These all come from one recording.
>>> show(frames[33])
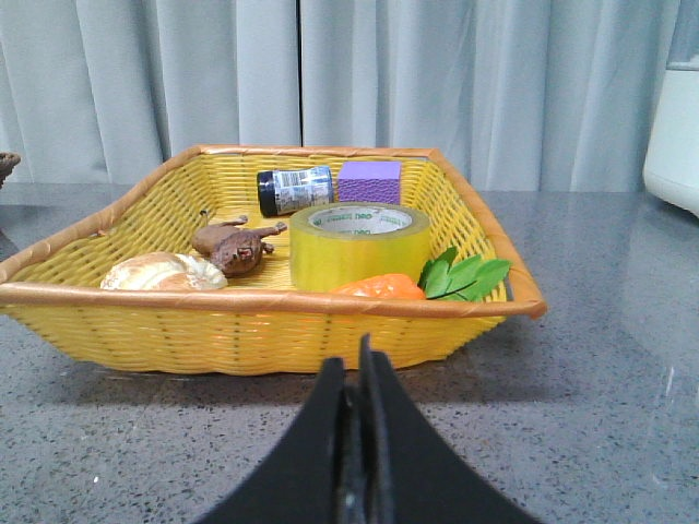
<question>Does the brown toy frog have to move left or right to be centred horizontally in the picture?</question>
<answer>right</answer>
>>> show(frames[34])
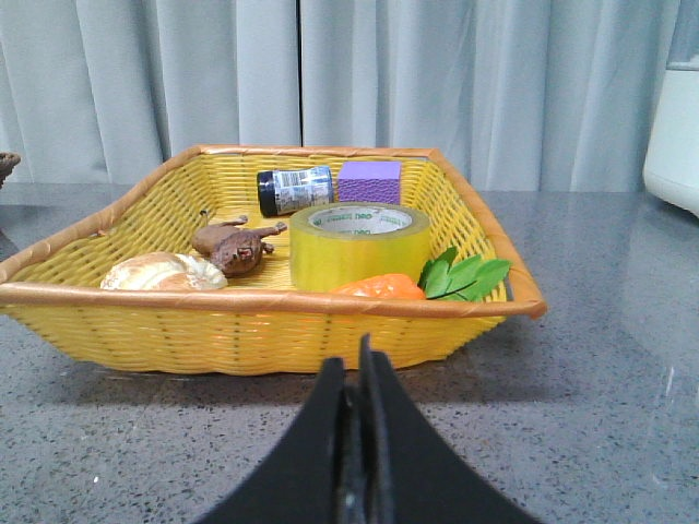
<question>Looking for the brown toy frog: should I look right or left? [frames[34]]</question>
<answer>left</answer>
